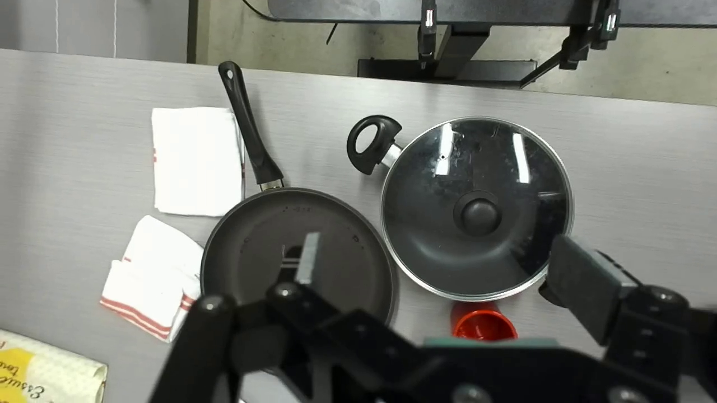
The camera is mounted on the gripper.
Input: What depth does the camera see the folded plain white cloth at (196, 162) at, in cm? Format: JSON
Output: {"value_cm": 69.1}
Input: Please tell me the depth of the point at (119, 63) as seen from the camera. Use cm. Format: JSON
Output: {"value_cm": 68.5}
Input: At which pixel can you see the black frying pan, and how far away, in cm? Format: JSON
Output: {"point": [353, 245], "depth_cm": 67.7}
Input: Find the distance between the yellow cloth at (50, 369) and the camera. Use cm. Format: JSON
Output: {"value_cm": 71.6}
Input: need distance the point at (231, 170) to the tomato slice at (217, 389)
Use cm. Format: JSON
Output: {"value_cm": null}
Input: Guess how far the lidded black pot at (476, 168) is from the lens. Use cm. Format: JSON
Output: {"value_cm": 56.5}
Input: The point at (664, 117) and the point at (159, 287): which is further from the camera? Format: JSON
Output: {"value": "point at (159, 287)"}
